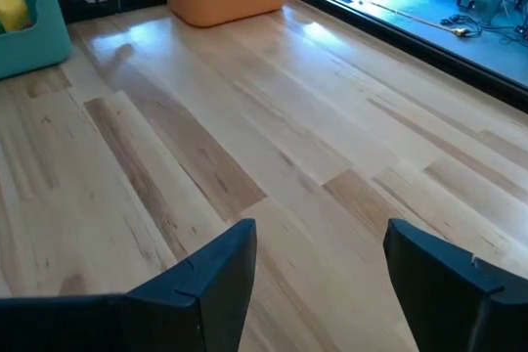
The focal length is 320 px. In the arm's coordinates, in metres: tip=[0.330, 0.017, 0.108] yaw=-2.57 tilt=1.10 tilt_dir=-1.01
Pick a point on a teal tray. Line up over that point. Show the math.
Teal tray: at (12, 53)
Spot straight below the gripper: (307, 337)
Offset right in the picture ≈ -0.326 m
Offset up in the picture ≈ 0.281 m
Picture right, in the arm's axes = (cos(yaw), sin(yaw)) = (cos(-2.57), sin(-2.57)) = (-0.841, -0.541)
Picture up, in the arm's axes = (-sin(yaw), cos(yaw)) = (0.541, -0.841)
Move = offset right · picture right + offset up · picture up = -0.326 · (-0.841, -0.541) + 0.281 · (0.541, -0.841) = (0.426, -0.060) m
New position = tip + move = (0.330, 0.017) + (0.426, -0.060) = (0.756, -0.043) m
Length of the move = √(0.426² + (-0.060)²) = 0.430 m
Already lined up (within 0.02 m)? 0.430 ≥ 0.02, so no
